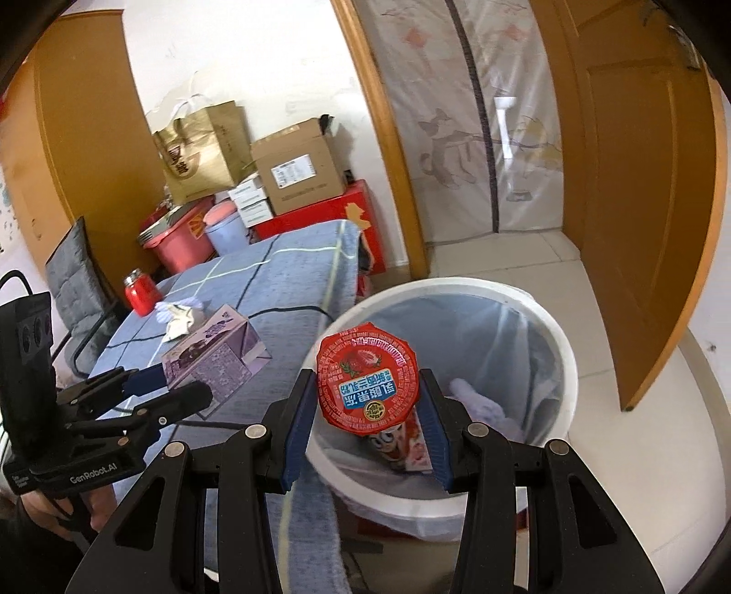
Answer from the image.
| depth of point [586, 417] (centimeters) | 53.6 |
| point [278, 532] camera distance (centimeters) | 15.1 |
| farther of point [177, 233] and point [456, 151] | point [456, 151] |
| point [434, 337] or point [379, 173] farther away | point [379, 173] |
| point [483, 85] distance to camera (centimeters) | 83.4 |
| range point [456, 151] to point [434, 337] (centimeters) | 109.0 |
